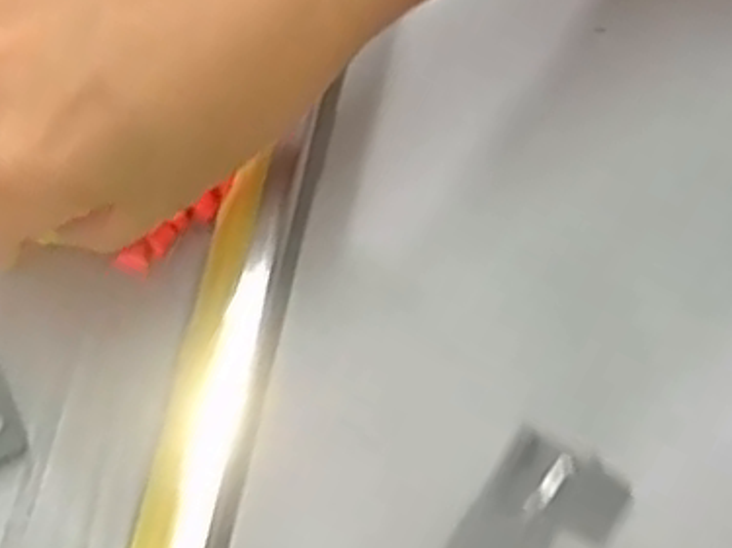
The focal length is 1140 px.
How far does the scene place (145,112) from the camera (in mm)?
249

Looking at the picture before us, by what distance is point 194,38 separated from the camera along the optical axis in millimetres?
251

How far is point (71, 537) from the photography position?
295 millimetres

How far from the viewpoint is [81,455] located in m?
0.305

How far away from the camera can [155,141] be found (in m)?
0.250

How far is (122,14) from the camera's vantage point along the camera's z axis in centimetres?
24.6
